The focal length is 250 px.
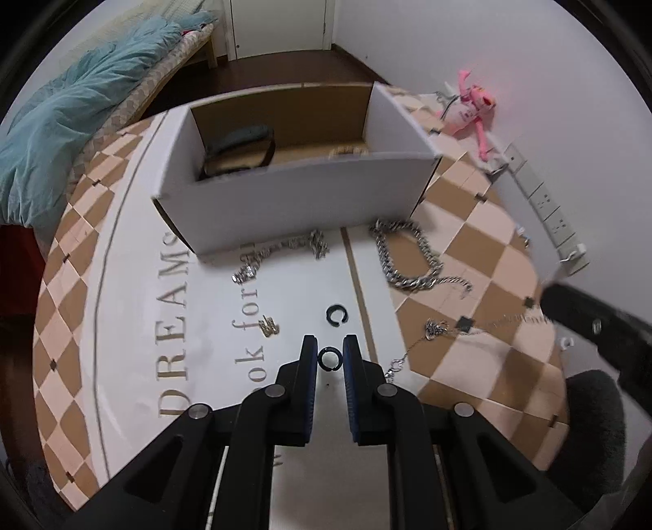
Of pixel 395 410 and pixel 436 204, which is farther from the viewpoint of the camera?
pixel 436 204

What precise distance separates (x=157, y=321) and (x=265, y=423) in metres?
0.141

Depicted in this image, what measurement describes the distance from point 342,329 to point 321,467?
0.306 ft

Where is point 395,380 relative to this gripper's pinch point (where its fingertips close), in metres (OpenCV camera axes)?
(0.044, 0.032, 0.018)

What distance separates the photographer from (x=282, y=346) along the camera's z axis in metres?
0.154

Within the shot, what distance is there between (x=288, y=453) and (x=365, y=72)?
76.69 inches

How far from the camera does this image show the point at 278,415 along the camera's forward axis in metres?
0.072

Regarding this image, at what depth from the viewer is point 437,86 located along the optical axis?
766 mm

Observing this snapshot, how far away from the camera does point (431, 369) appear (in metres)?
0.152

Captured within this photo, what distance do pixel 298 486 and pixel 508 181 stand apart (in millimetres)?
923

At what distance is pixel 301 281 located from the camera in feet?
0.569

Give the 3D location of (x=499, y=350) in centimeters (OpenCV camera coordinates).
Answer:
(13.7, 5.8, 15.8)

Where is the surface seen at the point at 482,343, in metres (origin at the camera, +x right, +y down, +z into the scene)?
(0.119, 0.051, 0.160)

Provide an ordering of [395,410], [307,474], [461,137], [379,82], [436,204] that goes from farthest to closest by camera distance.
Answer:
[379,82]
[461,137]
[436,204]
[307,474]
[395,410]

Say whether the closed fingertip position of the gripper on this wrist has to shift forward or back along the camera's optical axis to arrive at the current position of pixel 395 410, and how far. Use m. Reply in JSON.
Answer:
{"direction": "back", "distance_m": 0.063}

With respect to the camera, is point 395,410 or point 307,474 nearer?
point 395,410

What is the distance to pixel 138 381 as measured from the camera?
0.435ft

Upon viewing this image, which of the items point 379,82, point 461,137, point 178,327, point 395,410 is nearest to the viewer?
point 395,410

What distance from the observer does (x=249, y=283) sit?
170 millimetres

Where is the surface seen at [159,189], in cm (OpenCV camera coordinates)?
(-9.8, -5.1, 11.5)

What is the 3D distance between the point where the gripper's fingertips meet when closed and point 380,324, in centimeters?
4.9

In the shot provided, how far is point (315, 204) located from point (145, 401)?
187 millimetres

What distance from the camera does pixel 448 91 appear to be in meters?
0.674

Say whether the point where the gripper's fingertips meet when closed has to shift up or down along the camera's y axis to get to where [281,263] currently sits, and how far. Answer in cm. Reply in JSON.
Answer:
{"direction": "up", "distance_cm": 4.5}

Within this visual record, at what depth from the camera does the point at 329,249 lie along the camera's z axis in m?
0.185

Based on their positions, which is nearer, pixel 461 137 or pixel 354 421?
pixel 354 421

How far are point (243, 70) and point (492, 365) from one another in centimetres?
213.6
